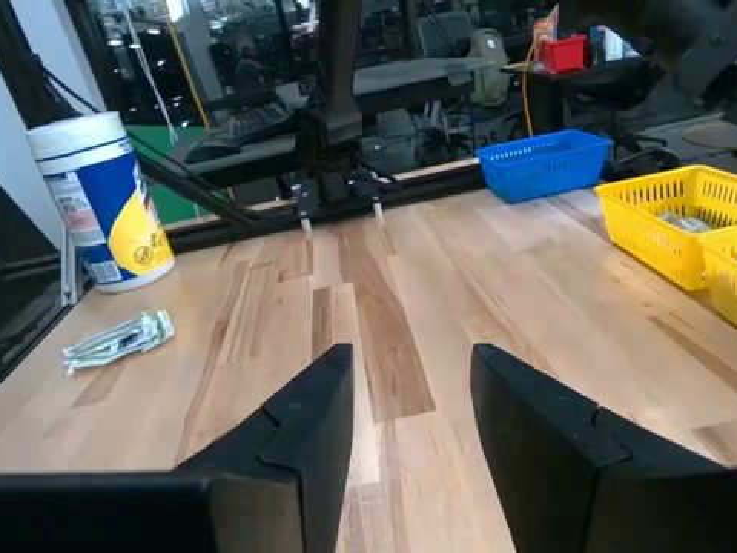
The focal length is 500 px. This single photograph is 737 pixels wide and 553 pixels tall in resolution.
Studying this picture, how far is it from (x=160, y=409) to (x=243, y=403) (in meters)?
0.073

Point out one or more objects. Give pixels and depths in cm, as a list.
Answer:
- big white tub (103, 201): 59.6 cm

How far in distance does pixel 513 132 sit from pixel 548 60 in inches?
25.09

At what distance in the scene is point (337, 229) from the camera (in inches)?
27.91

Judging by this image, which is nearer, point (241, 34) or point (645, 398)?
point (645, 398)

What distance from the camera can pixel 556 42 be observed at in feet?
7.878

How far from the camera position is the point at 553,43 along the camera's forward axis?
2407 millimetres

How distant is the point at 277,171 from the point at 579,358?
2.509 ft

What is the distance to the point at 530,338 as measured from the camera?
1.280 feet

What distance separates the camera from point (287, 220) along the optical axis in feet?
2.464

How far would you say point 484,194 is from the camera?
2.378 ft

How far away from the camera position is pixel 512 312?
430mm

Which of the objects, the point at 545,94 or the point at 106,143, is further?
the point at 545,94

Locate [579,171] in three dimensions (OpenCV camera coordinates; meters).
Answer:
(0.280, -0.139, 0.654)

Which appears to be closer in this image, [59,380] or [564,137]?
[59,380]

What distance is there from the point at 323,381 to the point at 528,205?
2.027 ft

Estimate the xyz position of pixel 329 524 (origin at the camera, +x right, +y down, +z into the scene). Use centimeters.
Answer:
(-0.6, 3.9, 7.7)

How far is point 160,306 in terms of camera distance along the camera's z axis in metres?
0.587
